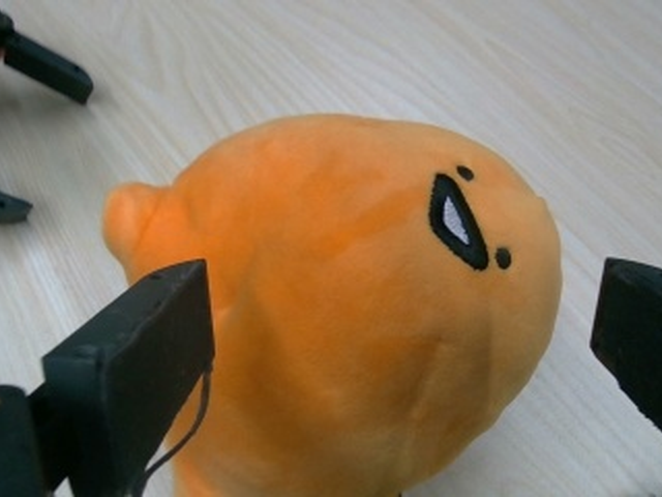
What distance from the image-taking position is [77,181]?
0.251 m

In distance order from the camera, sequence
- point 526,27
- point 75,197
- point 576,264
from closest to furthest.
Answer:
point 576,264 → point 75,197 → point 526,27

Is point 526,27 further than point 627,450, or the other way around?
point 526,27

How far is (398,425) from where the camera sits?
11.1 cm

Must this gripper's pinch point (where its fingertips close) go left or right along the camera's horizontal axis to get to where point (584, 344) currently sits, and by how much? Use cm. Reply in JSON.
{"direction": "right", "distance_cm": 10.2}

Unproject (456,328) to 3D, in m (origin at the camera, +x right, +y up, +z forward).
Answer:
(0.030, -0.019, 0.106)

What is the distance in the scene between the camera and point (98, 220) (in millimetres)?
240

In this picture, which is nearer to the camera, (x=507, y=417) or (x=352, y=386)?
(x=352, y=386)

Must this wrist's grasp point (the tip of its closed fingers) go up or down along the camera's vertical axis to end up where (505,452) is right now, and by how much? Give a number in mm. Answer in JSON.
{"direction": "down", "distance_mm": 80}

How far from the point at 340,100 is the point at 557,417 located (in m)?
0.204

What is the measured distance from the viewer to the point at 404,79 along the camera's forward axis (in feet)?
0.904

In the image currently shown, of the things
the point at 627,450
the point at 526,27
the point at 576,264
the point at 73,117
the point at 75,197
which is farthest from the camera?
the point at 526,27

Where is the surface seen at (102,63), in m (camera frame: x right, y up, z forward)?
(-0.141, 0.115, 0.288)

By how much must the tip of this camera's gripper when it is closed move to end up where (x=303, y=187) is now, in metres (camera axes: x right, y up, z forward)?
(-0.024, 0.022, 0.007)

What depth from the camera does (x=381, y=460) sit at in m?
0.112

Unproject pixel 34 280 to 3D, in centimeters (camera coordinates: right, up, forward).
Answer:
(-14.3, -1.5, 22.7)

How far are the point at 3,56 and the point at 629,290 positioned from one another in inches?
11.99

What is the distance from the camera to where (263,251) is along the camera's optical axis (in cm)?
11.9

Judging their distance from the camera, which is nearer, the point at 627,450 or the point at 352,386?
the point at 352,386

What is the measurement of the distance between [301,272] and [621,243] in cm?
19.6

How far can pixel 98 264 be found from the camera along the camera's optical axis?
9.02 inches

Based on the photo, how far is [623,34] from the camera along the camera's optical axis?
289mm

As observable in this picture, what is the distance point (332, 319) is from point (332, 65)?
8.62 inches

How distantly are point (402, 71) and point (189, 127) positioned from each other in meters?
0.133

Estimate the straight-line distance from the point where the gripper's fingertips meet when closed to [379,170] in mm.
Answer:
27

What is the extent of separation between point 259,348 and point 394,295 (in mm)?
36

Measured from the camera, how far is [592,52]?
0.925 ft
